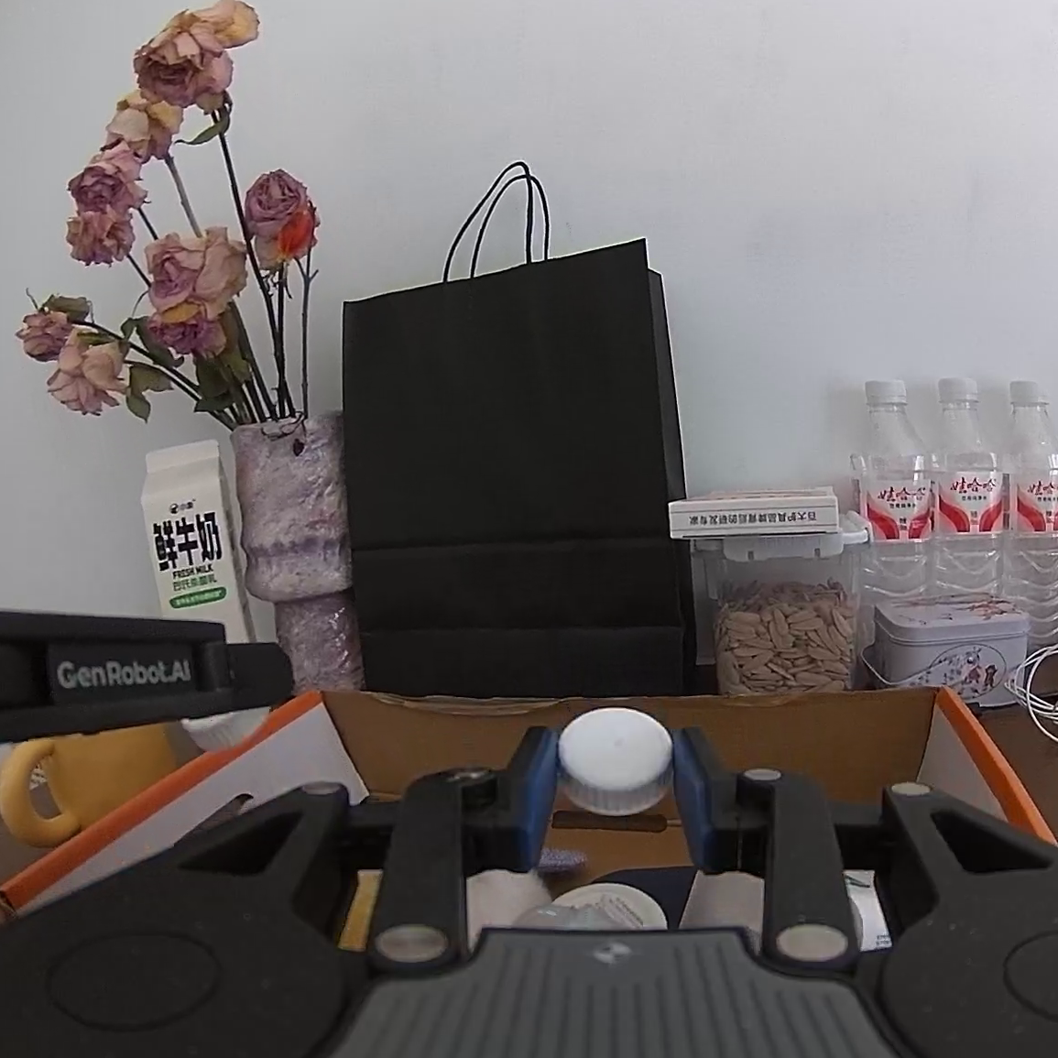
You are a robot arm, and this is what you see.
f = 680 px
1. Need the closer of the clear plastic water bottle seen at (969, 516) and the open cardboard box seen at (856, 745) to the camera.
The open cardboard box
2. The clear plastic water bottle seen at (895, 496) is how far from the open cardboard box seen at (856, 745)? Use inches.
~9.7 inches
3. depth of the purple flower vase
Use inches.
~19.4 inches
